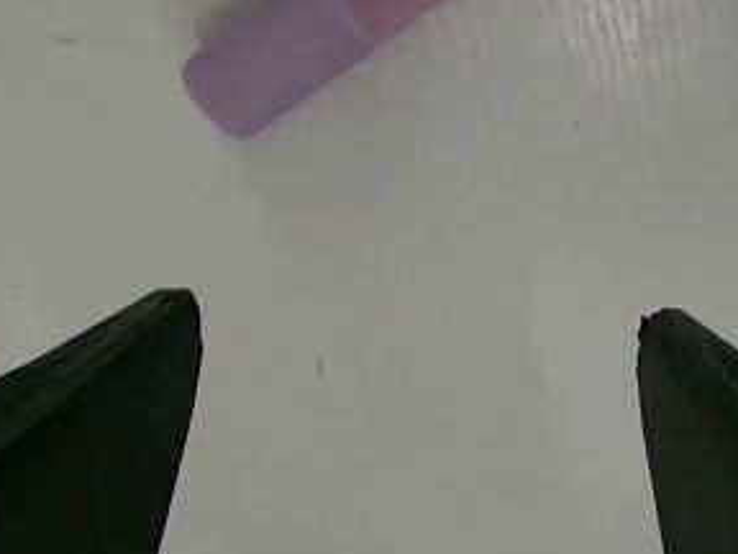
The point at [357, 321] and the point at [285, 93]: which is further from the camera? The point at [357, 321].
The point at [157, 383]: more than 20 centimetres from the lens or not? Nope.
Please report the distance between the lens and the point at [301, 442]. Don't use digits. Thirty-three centimetres.
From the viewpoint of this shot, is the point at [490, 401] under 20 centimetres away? Nope.
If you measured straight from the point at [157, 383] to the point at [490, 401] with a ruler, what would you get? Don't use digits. Eighteen centimetres.
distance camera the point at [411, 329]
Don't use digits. Twenty-nine centimetres.
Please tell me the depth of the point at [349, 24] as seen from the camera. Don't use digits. Twenty-two centimetres.
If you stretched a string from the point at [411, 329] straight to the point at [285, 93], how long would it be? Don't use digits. Nine centimetres.
